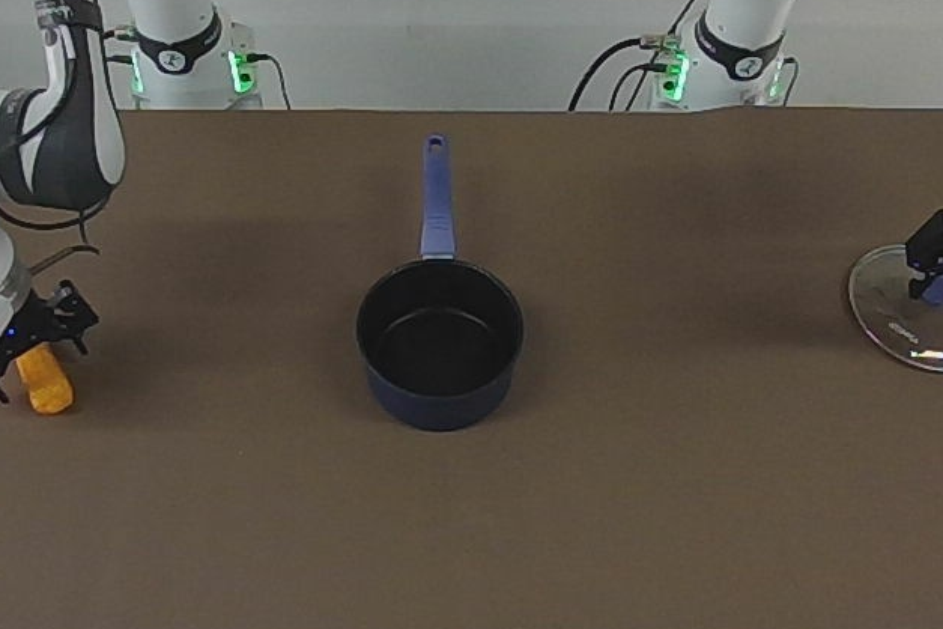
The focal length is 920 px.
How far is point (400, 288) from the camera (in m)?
1.014
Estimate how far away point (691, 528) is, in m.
0.902
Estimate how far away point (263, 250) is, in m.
1.103
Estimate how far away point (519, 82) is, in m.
2.049
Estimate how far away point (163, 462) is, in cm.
93.9
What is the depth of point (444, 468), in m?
0.939
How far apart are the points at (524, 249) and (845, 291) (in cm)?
37.4
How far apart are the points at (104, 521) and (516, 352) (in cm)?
45.3
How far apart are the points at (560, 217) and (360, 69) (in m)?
1.017
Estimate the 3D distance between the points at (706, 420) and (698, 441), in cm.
2.7
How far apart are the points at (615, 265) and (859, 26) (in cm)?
119.4
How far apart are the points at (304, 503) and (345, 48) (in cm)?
126.2
